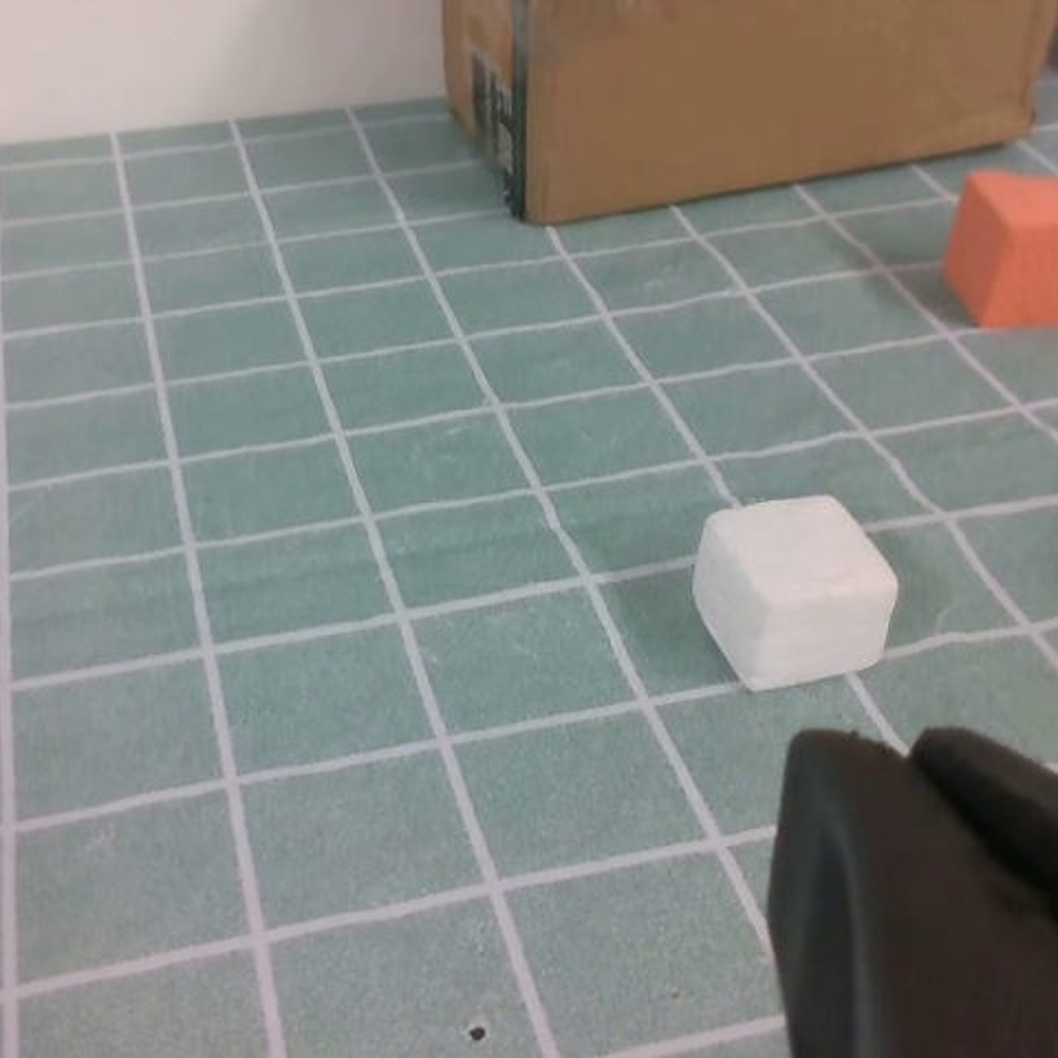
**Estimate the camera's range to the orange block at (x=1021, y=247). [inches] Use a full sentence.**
The camera is separated from the orange block at (x=1021, y=247) by 16.2 in.

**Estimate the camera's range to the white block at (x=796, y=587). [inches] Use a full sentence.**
The camera is separated from the white block at (x=796, y=587) by 12.1 in.

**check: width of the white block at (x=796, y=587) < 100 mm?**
yes

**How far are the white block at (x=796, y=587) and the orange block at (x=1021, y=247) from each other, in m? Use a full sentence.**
As the crow flies, the white block at (x=796, y=587) to the orange block at (x=1021, y=247) is 0.177 m.

